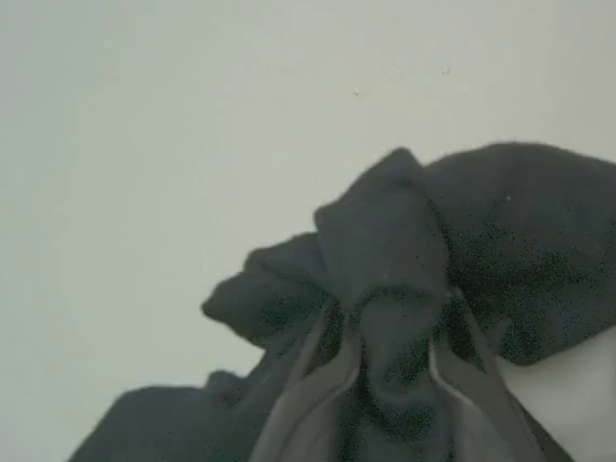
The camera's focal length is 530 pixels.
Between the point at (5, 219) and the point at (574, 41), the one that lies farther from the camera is the point at (5, 219).
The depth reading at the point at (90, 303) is 39.5 cm.
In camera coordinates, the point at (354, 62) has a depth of 37.5 cm.
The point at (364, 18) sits 37.3 cm from the camera.
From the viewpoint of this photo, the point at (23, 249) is 40.1 cm away.
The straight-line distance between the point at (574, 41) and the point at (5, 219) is 40.9 cm.
